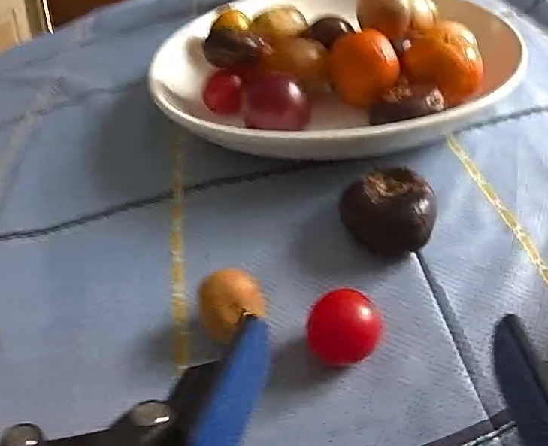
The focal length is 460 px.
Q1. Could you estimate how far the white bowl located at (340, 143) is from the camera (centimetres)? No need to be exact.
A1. 21 cm

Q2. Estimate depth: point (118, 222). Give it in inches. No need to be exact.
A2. 10 in

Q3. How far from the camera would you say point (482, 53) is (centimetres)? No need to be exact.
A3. 29 cm

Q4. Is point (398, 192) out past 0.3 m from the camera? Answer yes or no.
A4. no

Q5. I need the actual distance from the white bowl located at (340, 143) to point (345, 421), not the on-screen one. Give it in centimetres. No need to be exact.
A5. 12 cm

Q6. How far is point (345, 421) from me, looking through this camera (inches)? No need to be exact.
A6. 6 in

